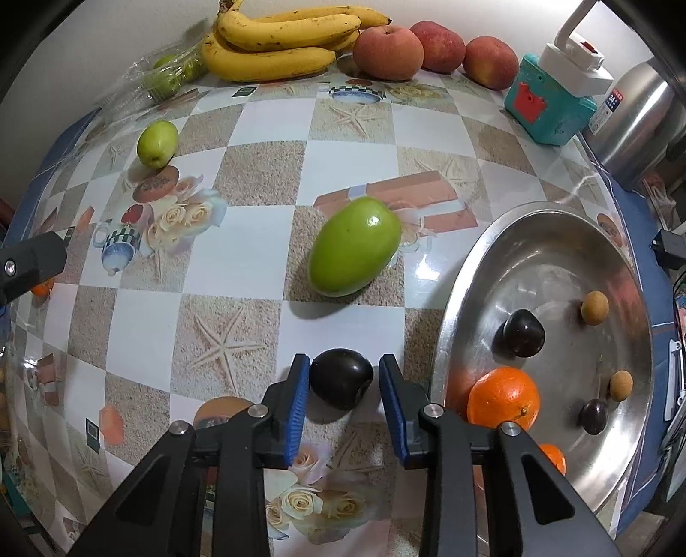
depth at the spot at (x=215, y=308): 141mm.
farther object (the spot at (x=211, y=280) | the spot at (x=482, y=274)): The spot at (x=211, y=280).
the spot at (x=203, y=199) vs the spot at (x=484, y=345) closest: The spot at (x=484, y=345).
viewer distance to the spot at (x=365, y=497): 111mm.
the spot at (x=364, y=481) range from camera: 114mm.
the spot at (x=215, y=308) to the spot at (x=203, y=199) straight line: 84mm.
